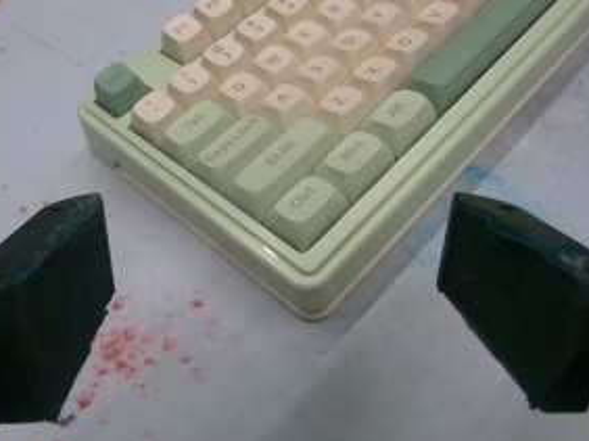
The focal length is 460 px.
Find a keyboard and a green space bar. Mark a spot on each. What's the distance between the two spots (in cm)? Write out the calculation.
Keyboard: at (293, 120), depth ≈ 16.4 cm
Green space bar: at (448, 74), depth ≈ 15.6 cm
Difference in the image plane ≈ 5.5 cm
Depth difference = 16.4 − 15.6 = 0.8 cm
Straight-line distance = √(difference in the image plane² + depth difference²) = √(5.5² + 0.8²) = 5.6 cm
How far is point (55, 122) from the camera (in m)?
0.248
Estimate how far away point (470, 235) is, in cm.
9.1
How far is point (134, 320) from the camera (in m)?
0.165
